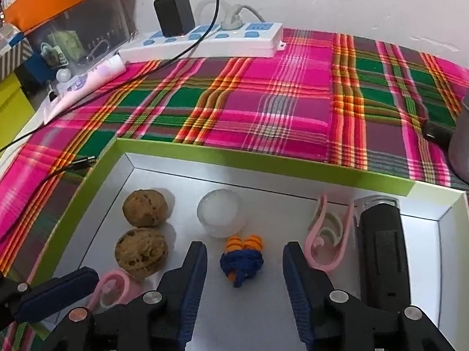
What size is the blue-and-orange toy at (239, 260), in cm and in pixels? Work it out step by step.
Physical span: about 2.3 cm
Edges: (219, 261), (262, 260)
Apparent span = sqrt((262 - 219)^2 + (261 - 260)^2) = 43 px
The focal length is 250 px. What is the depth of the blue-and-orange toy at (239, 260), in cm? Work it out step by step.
Distance from the camera = focal length * physical span / apparent span = 250 * 2.3 / 43 = 13.4 cm
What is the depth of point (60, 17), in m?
0.282
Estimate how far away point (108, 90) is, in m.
0.295
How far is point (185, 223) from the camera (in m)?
0.161
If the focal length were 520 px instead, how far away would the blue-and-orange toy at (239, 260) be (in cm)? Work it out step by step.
Distance from the camera = focal length * physical span / apparent span = 520 * 2.3 / 43 = 27.8 cm
